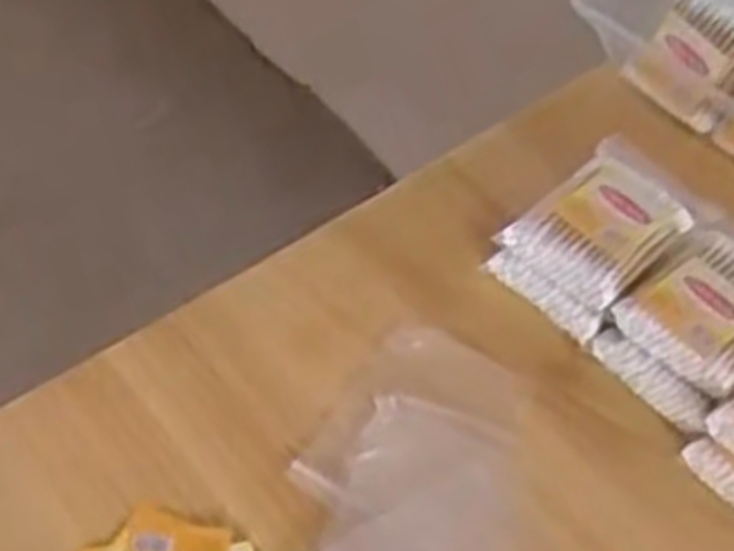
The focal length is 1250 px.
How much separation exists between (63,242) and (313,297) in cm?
76.8

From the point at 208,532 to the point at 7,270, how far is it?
82.5 centimetres

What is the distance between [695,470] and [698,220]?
120mm

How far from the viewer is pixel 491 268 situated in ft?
1.906

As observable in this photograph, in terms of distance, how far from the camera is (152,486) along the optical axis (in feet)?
1.640

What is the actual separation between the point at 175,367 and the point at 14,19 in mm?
907

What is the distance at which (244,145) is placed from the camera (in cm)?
132.6

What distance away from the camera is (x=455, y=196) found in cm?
61.7

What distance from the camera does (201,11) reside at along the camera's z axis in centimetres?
139.4

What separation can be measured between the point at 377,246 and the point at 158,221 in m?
0.756

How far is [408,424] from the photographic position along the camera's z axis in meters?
0.525

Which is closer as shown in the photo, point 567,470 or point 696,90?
point 567,470

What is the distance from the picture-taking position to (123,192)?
4.250 feet

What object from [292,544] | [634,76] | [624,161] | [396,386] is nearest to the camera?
[292,544]

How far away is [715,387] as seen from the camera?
21.01 inches

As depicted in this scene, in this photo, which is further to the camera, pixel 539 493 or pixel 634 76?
pixel 634 76

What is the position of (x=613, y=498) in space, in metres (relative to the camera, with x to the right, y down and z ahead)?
(0.100, 0.091, 0.518)

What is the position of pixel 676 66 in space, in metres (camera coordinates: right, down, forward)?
(0.159, -0.107, 0.648)

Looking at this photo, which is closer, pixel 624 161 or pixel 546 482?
pixel 546 482

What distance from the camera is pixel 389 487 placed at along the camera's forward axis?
505 millimetres

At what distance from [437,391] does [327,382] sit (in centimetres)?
4.7

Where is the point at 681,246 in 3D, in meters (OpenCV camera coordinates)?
(0.141, -0.013, 0.571)

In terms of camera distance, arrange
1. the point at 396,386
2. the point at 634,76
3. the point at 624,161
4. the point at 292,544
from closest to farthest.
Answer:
the point at 292,544 < the point at 396,386 < the point at 624,161 < the point at 634,76
